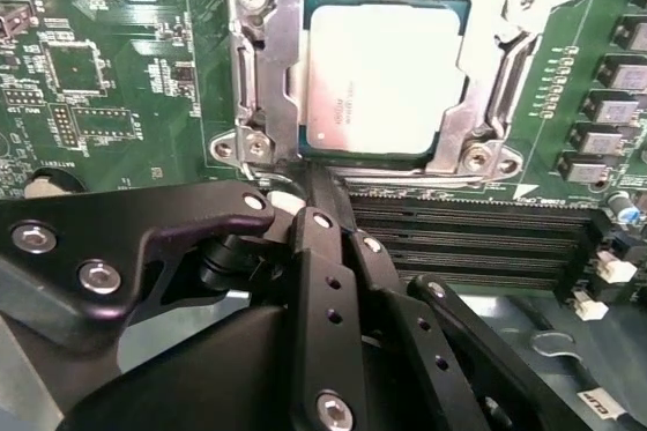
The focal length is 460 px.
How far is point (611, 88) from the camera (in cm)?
12.9
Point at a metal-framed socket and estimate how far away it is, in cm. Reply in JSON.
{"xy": [265, 67], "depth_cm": 13.1}
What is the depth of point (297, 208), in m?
0.131
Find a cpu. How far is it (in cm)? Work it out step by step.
Location: (380, 79)
Edges: (309, 79), (463, 79)
Span in the image = 463 - 309 = 154 px
Physical span ≈ 4.4 cm
Distance = focal length * physical span / span in the image = 460 * 4.4 / 154 = 13.1 cm
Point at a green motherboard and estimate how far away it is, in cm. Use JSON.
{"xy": [91, 67], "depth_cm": 14.3}
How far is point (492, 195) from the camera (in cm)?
16.0
